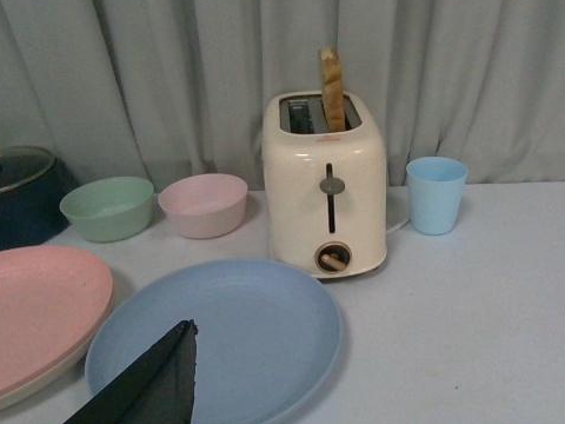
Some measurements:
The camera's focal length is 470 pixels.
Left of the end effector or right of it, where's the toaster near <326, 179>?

Left.

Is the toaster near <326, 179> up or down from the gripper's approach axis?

Down.

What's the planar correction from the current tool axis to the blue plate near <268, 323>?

Left 2.8 inches, down 10.2 inches.

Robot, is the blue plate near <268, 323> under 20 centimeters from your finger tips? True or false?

false

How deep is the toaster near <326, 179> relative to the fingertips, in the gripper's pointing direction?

Approximately 13.2 inches.

